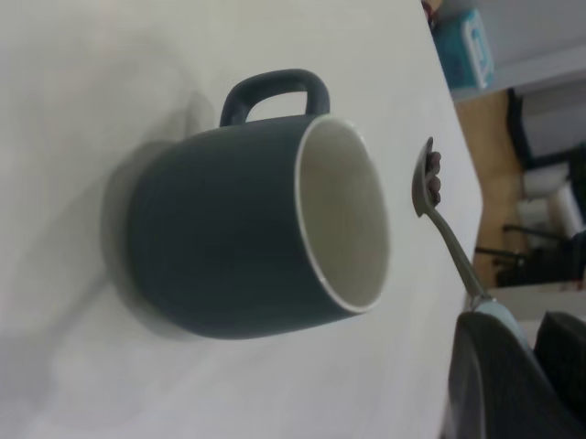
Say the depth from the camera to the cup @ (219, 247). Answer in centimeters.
20.2 centimetres
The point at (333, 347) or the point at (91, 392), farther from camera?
the point at (333, 347)
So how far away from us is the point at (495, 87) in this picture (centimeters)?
151.5 centimetres
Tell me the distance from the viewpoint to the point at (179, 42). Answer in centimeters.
28.2 centimetres
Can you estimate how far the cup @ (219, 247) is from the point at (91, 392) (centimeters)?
7.4 centimetres
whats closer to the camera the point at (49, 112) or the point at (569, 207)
the point at (49, 112)
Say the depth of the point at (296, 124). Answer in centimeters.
20.5 centimetres
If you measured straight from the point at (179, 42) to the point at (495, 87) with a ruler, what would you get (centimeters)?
139.5 centimetres
